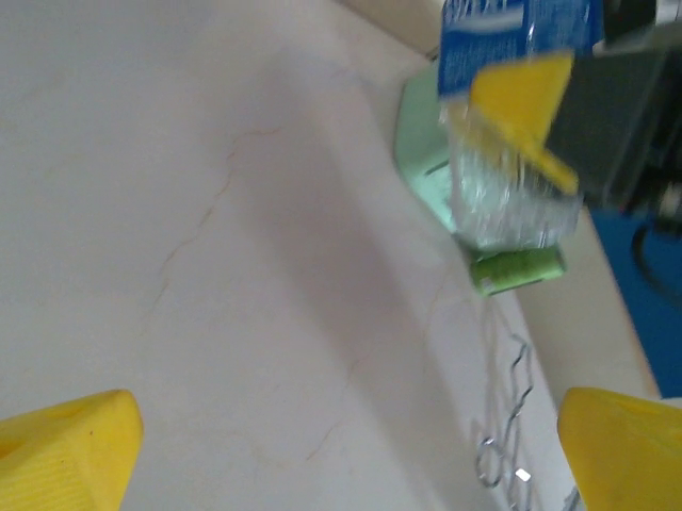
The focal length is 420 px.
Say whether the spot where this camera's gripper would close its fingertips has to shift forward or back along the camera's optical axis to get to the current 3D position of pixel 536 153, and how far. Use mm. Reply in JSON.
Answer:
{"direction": "forward", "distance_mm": 77}

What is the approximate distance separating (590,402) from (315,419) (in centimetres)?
24.4

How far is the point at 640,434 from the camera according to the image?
6.9cm

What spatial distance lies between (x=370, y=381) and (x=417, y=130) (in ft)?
0.998

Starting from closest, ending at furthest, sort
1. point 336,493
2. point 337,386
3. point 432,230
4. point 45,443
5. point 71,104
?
point 45,443 < point 71,104 < point 336,493 < point 337,386 < point 432,230

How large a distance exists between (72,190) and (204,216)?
0.080 meters

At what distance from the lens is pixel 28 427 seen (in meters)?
0.074

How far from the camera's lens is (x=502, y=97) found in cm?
17.4

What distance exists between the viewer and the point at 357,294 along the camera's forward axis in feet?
1.239

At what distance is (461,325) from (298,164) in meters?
0.273

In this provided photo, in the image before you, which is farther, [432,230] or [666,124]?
[432,230]

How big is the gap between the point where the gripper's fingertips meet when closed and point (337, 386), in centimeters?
24.0

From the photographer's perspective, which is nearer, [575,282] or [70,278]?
[70,278]

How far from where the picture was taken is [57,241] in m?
0.216

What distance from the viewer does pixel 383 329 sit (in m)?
0.388

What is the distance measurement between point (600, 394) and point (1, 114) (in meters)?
0.284

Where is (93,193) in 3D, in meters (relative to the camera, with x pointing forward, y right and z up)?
(0.237, -0.142, 0.035)

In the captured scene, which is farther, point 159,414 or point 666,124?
point 159,414

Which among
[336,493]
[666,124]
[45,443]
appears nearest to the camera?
[45,443]

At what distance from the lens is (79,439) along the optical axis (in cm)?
7.5

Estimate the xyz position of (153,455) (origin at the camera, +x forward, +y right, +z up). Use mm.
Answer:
(216, -98, -104)

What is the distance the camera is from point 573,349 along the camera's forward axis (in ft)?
2.176

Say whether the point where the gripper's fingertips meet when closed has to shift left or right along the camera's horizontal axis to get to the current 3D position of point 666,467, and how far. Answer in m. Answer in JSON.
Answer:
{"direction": "right", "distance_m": 0.048}

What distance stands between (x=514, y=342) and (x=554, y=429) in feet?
0.463

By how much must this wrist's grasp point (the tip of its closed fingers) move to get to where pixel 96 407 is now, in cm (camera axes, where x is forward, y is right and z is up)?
(-1.2, -5.0, 0.5)

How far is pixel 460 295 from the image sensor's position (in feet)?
1.710

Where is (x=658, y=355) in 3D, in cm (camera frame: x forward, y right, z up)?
(59.6, 45.5, -14.4)
